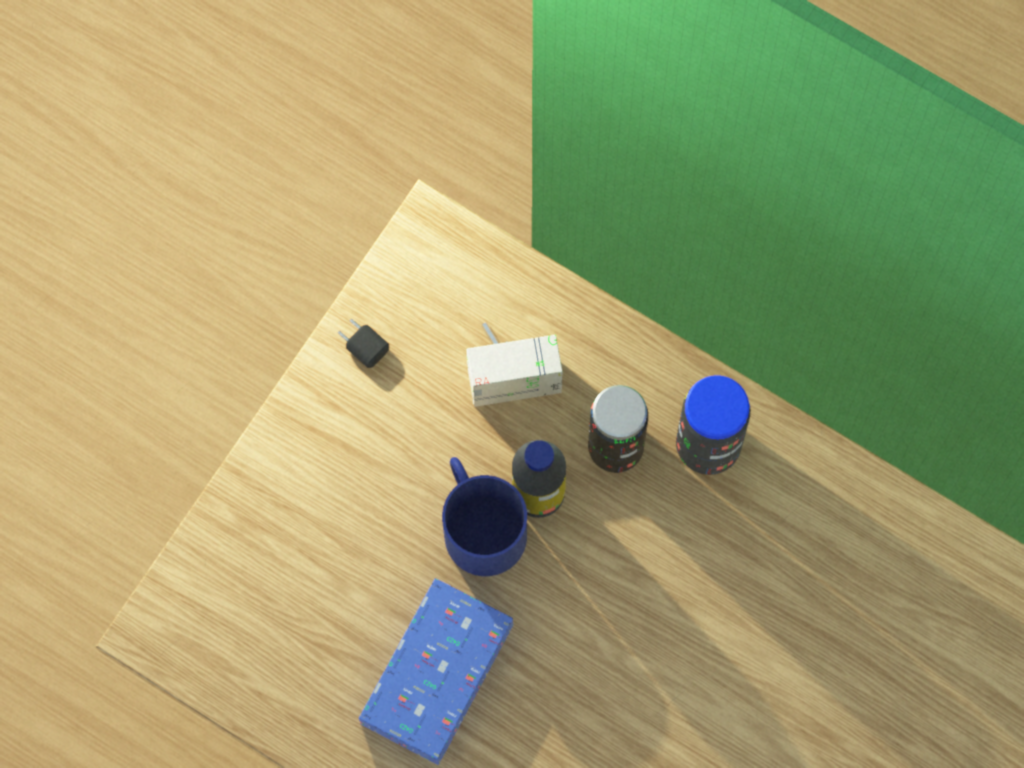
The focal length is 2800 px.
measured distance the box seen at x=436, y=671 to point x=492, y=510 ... 0.19 m
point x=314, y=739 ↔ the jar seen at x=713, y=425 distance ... 0.54 m
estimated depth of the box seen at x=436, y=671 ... 2.93 m
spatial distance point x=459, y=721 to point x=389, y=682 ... 0.08 m
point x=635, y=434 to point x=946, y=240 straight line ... 0.45 m
